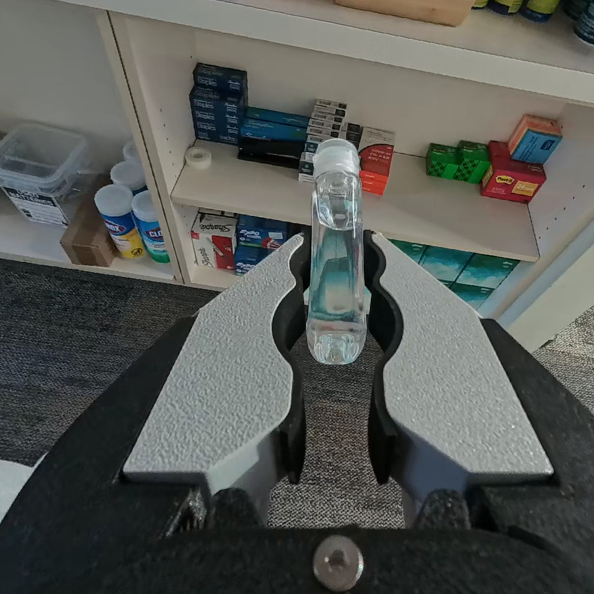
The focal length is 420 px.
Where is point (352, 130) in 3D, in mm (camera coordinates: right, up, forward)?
(140, 401, 971)

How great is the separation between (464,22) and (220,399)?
2.252ft

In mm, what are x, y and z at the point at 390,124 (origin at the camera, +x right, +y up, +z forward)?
(234, 419, 968)

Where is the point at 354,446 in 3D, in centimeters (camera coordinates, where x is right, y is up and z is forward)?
(15.8, -38.2, 108.8)

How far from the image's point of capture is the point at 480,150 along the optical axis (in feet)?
3.13

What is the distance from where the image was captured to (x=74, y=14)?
88.1 centimetres

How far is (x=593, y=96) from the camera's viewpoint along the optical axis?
0.54 meters

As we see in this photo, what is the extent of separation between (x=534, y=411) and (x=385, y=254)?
0.06m

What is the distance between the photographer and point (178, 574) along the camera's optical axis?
0.05 metres

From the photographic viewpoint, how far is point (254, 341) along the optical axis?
0.292ft

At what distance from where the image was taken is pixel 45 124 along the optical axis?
1.15 meters

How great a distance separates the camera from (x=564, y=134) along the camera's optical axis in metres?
0.84

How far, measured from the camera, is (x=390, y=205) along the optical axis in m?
0.93

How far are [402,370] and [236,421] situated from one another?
3.2 centimetres

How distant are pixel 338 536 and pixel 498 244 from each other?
967mm

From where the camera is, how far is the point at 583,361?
124.2 cm
